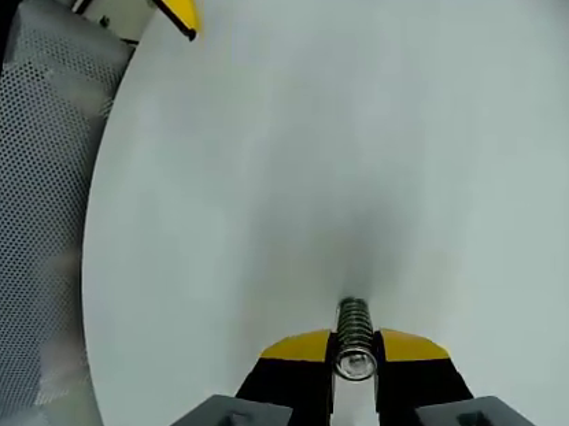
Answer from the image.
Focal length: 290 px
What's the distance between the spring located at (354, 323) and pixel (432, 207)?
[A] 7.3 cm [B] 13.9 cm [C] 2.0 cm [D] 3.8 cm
[A]
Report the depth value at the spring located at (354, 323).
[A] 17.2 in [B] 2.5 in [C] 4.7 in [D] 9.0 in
[C]
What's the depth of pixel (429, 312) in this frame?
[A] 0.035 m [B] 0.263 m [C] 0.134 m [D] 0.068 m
[C]
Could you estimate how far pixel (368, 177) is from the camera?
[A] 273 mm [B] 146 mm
[B]
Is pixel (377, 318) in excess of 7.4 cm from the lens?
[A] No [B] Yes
[B]
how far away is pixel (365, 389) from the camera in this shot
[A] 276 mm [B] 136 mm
[B]
